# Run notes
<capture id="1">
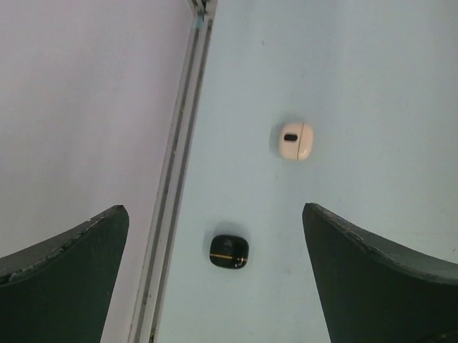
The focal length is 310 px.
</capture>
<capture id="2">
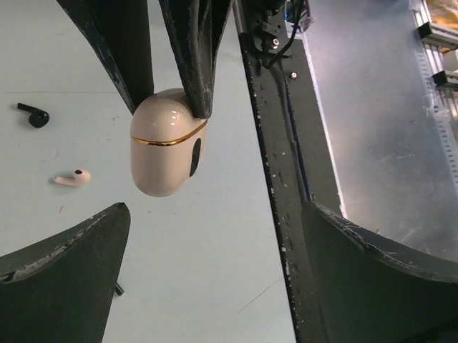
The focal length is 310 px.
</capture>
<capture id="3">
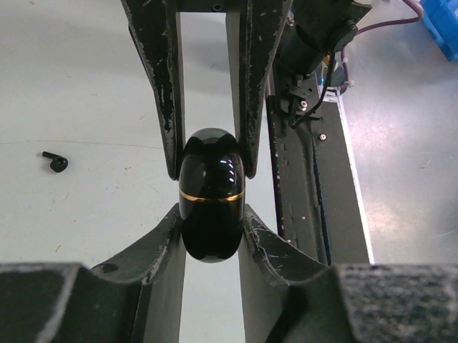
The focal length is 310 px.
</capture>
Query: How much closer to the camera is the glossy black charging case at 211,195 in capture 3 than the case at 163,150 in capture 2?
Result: 20 mm
